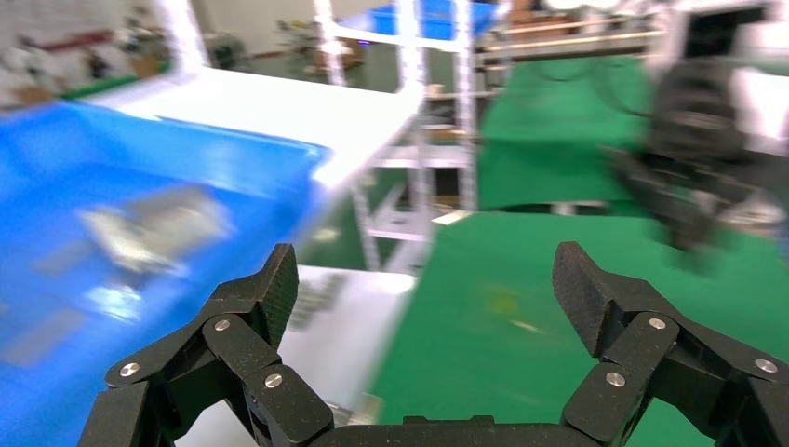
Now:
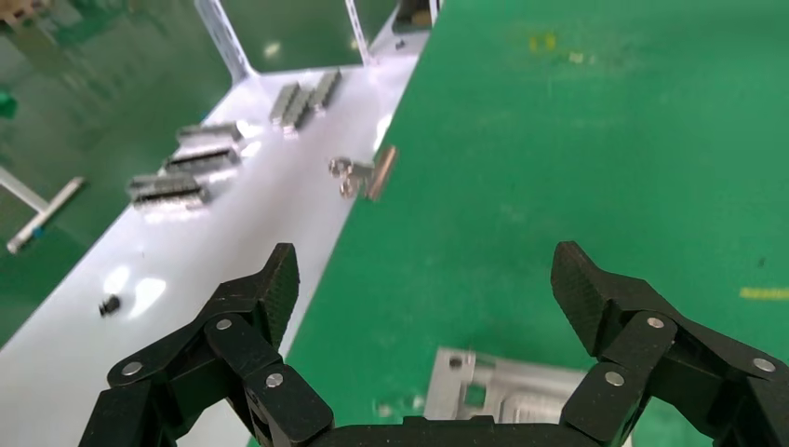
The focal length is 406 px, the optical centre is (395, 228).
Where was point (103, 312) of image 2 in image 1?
out of view
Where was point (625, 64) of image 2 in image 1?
[564, 342]
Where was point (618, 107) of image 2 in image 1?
[555, 387]
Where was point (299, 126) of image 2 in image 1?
[301, 326]
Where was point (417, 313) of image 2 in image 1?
out of view
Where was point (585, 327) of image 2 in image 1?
on the gripper
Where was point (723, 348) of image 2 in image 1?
on the gripper
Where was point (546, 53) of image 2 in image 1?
[506, 318]
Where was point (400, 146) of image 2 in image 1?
[381, 399]
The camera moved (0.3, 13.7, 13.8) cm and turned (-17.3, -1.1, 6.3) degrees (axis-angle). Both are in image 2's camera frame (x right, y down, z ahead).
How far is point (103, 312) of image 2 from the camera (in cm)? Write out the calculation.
In image 1: out of view, so can't triangulate
Estimated depth ≈ 51.7 cm
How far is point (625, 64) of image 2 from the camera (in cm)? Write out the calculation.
In image 1: (564, 342)
Lens distortion: small
With the camera's turn undone = (564, 342) rotated by (17.3, 1.1, -6.3) degrees = (573, 198)
Parallax in y = 198 − 64 = 134 px
Pixels from centre = 198 − 228 = -30 px
Depth = (focal length × move down − pixels from centre × move ahead) ÷ parallax = (406 × 13.7 − (-30) × 13.8) ÷ 134 = (5562.2 − (-414)) ÷ 134 = 5976.2 ÷ 134 = 44.6 cm
